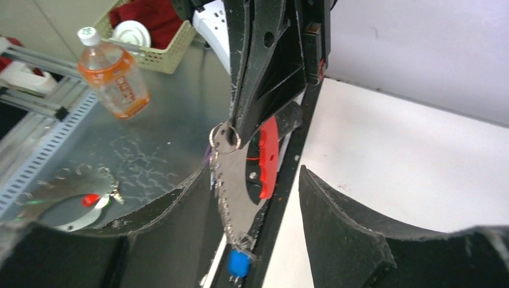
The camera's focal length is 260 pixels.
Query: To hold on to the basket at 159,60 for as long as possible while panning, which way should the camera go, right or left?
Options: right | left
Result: left
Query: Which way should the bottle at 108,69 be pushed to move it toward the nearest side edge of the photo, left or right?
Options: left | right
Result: left
